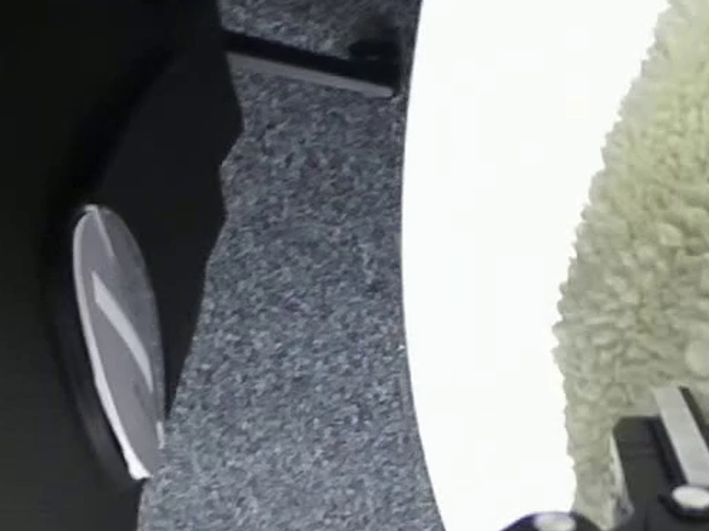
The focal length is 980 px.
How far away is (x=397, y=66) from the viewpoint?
1084mm

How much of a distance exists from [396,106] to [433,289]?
86.1cm

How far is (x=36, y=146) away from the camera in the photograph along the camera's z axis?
39.8cm

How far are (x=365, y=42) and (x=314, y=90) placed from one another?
85 mm

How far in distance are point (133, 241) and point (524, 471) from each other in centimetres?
20.9

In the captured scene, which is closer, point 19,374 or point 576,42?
point 576,42

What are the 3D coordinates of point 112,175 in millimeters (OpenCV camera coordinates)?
(-101, -38, 445)

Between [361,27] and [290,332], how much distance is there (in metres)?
0.421

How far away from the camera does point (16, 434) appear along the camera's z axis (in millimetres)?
318

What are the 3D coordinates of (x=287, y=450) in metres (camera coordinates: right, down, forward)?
(-0.093, 0.267, 1.425)

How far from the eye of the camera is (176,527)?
1527mm

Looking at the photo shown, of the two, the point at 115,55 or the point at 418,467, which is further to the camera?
the point at 418,467

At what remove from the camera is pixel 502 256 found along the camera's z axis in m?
0.317

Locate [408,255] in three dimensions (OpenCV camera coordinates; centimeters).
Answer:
(1.8, -0.3, 31.6)

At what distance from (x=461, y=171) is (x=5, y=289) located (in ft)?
0.501

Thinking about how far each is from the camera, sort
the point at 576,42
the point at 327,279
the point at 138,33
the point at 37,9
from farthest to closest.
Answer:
1. the point at 327,279
2. the point at 138,33
3. the point at 37,9
4. the point at 576,42

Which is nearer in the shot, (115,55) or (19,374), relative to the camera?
(19,374)

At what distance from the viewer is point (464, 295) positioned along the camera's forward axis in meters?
0.321

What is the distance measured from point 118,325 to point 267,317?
92.0 centimetres

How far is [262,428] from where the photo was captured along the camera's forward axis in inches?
55.65

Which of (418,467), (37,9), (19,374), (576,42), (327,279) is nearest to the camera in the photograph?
(576,42)

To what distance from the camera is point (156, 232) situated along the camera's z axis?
0.499 m

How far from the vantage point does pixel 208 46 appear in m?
0.698
